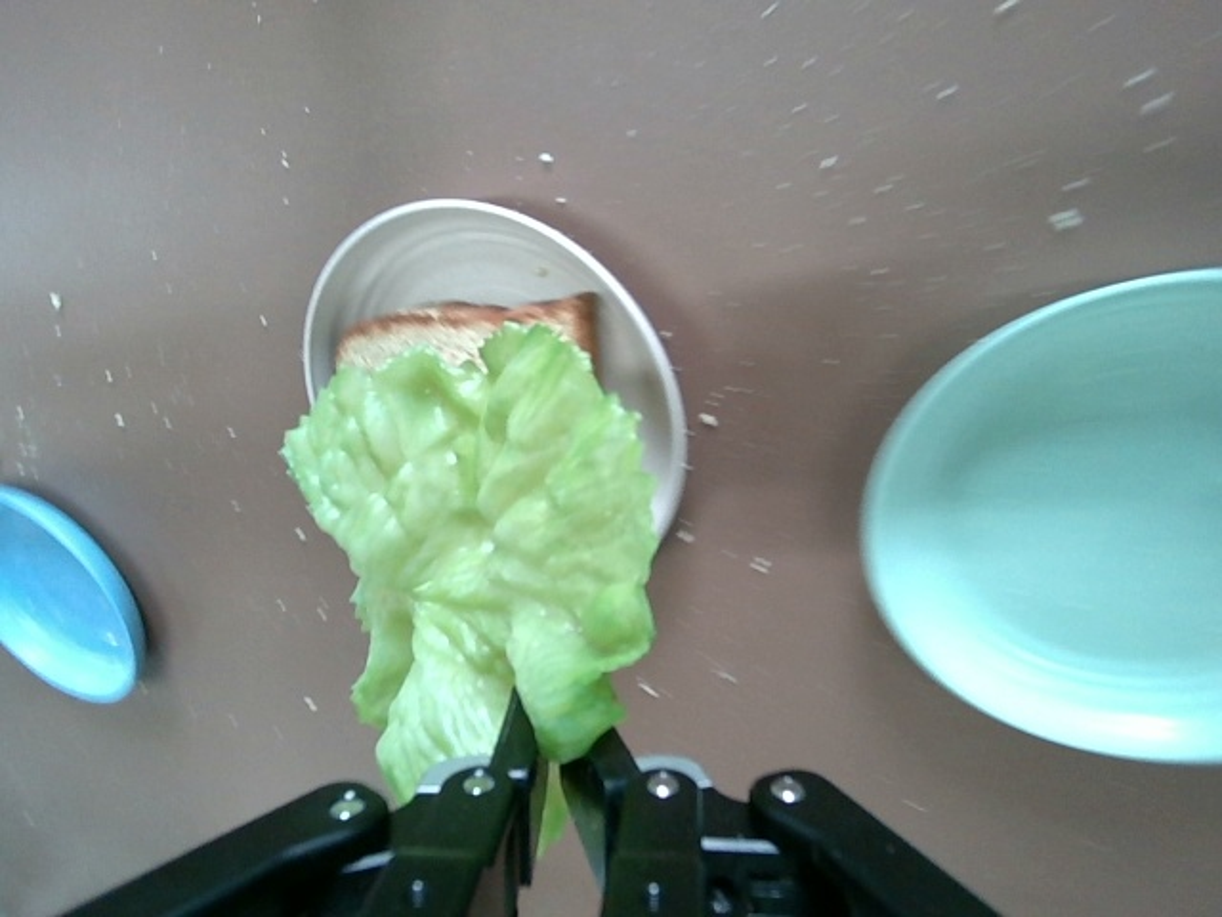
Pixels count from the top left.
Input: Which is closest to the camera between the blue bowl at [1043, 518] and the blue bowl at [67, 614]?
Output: the blue bowl at [1043, 518]
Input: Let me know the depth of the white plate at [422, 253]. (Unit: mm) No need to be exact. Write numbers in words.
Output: three hundred thirty-three millimetres
